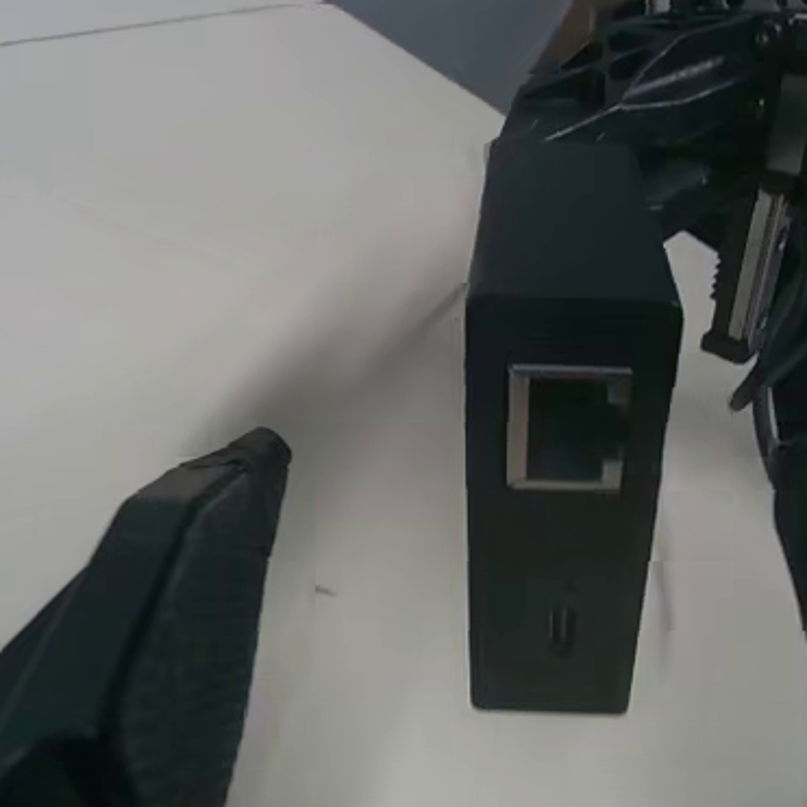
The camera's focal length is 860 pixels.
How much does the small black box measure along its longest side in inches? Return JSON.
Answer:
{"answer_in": 2.6}
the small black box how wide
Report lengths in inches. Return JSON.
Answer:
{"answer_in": 0.7}
